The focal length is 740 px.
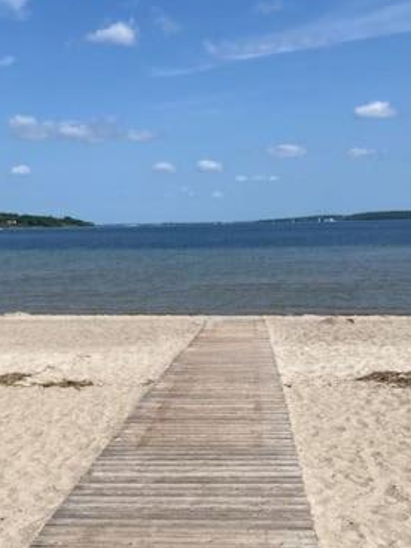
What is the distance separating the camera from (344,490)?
284 inches

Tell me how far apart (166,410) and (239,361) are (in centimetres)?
429

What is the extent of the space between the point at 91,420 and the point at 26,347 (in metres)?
8.39

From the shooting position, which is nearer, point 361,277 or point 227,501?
point 227,501

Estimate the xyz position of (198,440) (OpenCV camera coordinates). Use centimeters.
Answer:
(-8, 192, 846)

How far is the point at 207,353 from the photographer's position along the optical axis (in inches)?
595

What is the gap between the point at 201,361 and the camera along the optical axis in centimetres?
1418

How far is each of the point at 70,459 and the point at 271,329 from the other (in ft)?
38.6

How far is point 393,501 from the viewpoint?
696 centimetres

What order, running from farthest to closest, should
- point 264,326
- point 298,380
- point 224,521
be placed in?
point 264,326 → point 298,380 → point 224,521

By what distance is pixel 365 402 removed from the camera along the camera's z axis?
37.3 feet

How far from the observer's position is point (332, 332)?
19.7m

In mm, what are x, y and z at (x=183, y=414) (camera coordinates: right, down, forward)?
(-287, 1877, 9774)

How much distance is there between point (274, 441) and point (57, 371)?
7.26 meters

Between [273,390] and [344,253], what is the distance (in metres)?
56.0

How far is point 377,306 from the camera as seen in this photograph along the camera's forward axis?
2898 centimetres

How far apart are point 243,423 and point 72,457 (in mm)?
2175

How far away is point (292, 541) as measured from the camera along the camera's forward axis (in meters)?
5.59

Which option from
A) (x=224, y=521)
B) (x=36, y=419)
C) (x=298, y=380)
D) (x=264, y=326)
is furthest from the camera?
(x=264, y=326)

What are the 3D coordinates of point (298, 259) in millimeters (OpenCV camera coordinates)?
(7250, -1029, 58397)

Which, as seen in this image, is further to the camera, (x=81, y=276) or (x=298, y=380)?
(x=81, y=276)

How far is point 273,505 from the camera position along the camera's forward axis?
20.8 feet
